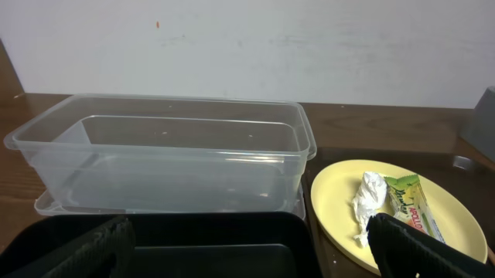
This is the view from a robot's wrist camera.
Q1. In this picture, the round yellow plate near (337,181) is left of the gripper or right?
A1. right

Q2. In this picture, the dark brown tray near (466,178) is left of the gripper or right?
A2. right

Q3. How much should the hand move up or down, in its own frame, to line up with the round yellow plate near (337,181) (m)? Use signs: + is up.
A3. -0.133

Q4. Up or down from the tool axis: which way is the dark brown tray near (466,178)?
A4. down

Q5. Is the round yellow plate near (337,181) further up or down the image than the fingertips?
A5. up

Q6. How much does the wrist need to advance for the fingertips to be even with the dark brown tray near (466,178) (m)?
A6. 0.246

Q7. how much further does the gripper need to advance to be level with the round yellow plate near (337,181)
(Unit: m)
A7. 0.217

